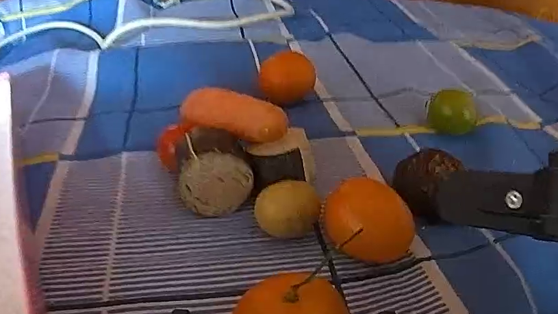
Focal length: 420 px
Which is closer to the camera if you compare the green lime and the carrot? The carrot.
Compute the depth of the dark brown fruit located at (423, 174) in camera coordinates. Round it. 19 cm.
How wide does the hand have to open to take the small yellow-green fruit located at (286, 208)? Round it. 3 cm.
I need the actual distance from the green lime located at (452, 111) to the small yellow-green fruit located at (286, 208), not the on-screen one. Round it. 14 cm.
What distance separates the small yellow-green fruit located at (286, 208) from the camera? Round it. 18 cm.
